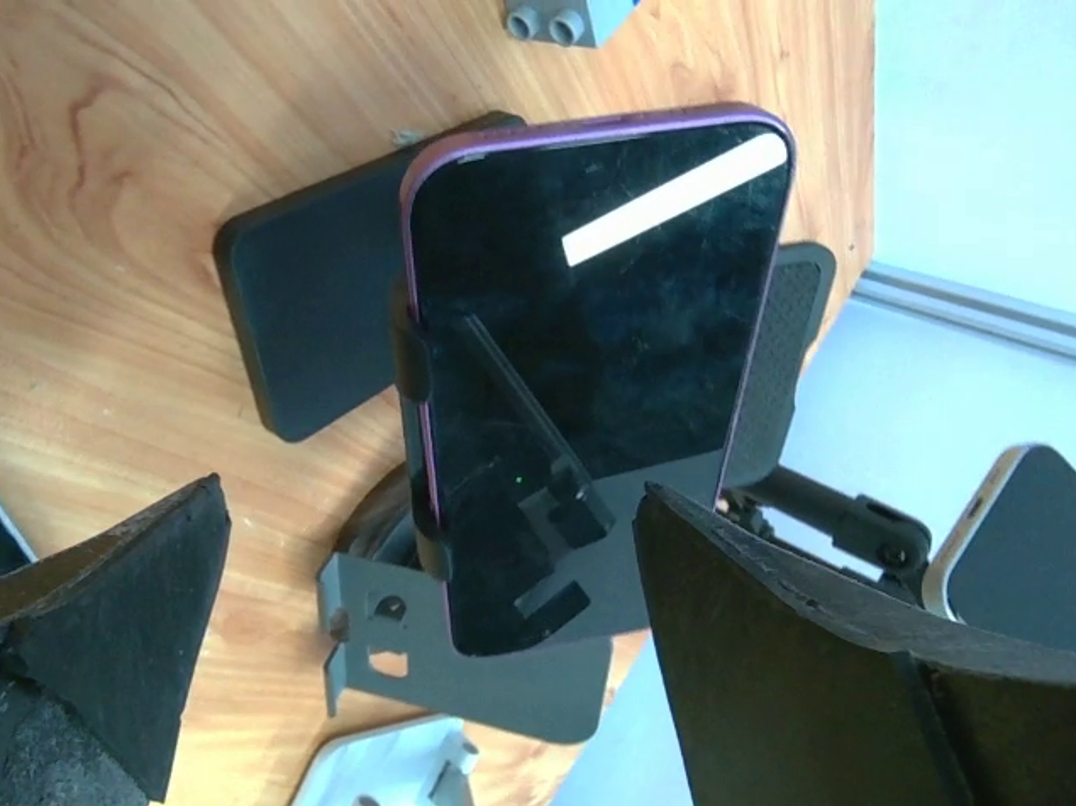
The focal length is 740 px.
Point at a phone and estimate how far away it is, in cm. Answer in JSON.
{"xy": [590, 227], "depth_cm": 13.0}
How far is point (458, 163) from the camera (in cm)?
12.0
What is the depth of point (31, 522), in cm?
17.9
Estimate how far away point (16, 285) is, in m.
0.155
